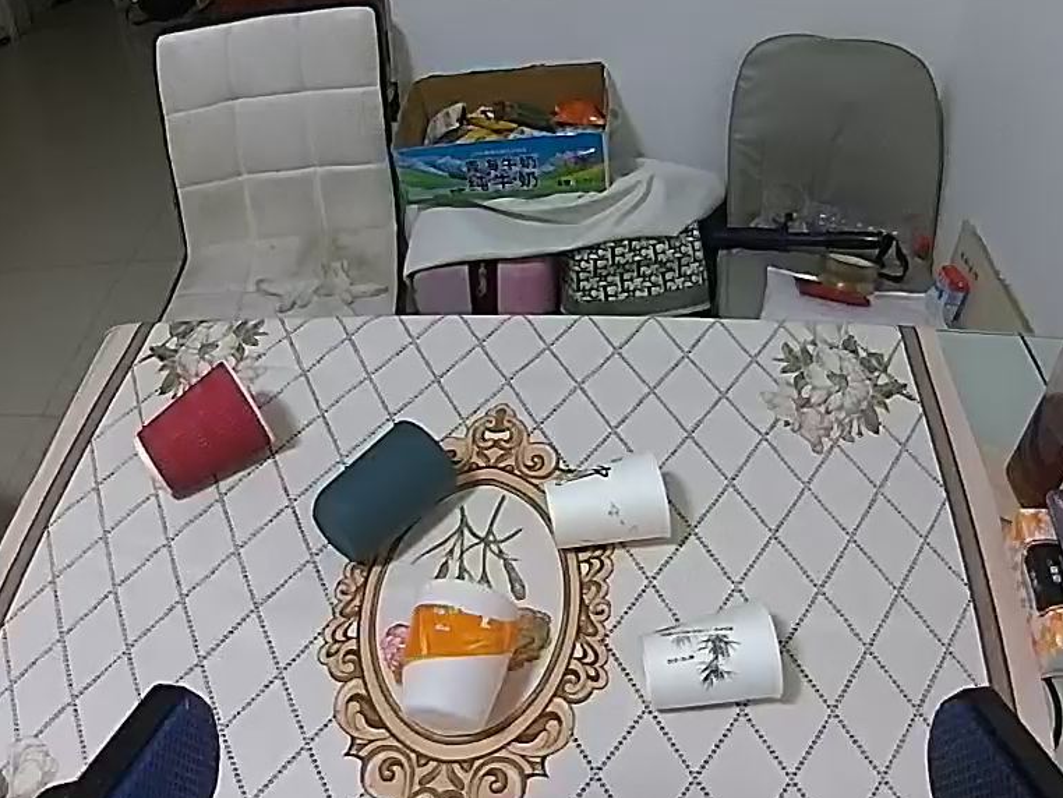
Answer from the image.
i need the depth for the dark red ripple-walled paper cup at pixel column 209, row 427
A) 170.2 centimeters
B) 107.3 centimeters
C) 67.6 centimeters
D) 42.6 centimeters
C
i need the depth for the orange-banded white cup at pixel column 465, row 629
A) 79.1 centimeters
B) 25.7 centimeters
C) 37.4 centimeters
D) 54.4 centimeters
D
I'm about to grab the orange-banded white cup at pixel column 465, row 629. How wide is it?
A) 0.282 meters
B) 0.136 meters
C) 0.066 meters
C
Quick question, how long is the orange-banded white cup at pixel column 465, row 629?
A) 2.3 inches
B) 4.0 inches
B
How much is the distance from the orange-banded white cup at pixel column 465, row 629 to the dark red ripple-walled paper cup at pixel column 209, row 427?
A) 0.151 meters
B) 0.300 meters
B
